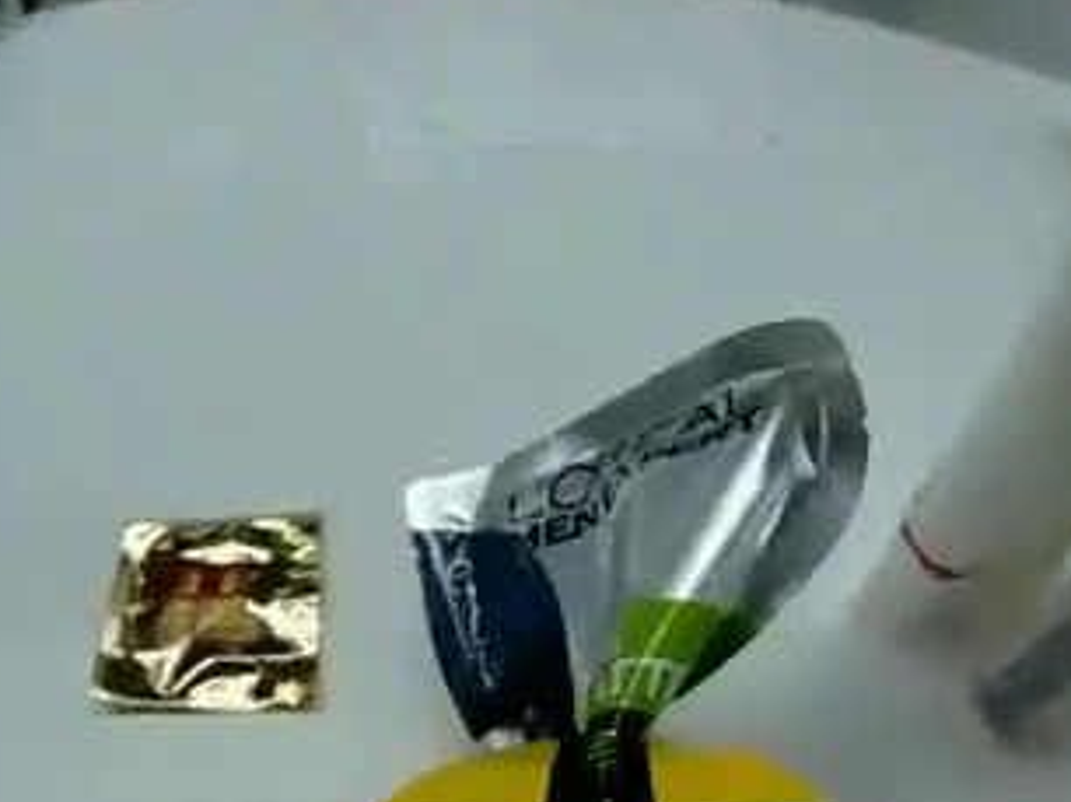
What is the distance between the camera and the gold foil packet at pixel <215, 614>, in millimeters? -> 181 millimeters
